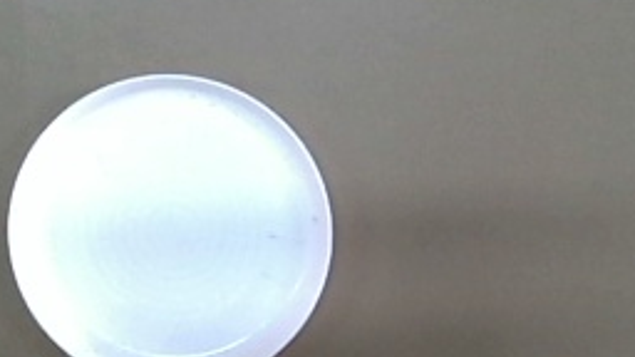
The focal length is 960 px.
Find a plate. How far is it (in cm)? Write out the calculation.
Location: (172, 219)
Endpoints: (8, 233), (331, 233)
Apparent size = 331 − 8 = 323 px
Real size ≈ 18.6 cm
Depth = focal length × real size / apparent size = 960 × 18.6 / 323 = 55.3 cm
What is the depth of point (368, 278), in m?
0.578
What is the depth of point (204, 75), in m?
0.555
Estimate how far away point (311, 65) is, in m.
0.556
